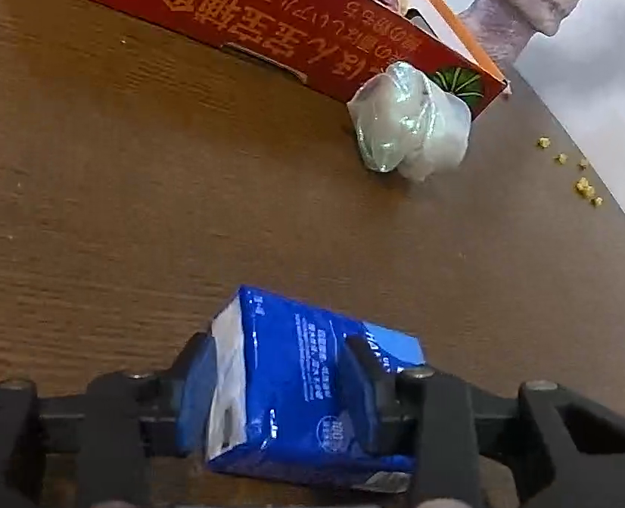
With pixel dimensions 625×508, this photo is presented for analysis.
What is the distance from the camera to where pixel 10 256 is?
0.148m

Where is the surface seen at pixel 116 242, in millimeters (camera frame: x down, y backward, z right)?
(-3, -177, -64)

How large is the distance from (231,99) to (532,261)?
24.2 cm

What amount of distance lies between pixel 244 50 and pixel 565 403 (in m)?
0.264

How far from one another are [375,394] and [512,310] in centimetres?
23.4

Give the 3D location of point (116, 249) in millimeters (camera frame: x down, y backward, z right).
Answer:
(-1, -175, -63)

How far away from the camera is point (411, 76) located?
0.946ft

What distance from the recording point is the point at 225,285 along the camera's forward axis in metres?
0.196

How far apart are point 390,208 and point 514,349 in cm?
10.3

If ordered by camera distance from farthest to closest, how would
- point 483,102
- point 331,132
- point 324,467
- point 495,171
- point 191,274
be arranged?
point 495,171 → point 483,102 → point 331,132 → point 191,274 → point 324,467

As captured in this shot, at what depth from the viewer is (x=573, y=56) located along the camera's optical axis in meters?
0.844

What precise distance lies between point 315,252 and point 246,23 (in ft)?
0.444

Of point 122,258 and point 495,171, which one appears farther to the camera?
point 495,171

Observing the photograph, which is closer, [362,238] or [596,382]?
[362,238]

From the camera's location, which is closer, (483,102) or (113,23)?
(113,23)

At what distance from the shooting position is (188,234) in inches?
7.83

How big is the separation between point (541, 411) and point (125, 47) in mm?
238

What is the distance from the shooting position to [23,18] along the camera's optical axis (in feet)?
0.698

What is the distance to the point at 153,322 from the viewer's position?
168 mm

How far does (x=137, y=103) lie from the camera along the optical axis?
0.739ft

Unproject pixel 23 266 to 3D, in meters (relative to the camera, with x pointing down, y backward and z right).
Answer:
(0.005, -0.149, -0.083)

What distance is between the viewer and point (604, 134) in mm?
789

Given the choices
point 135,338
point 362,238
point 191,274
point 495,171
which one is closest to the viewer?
point 135,338
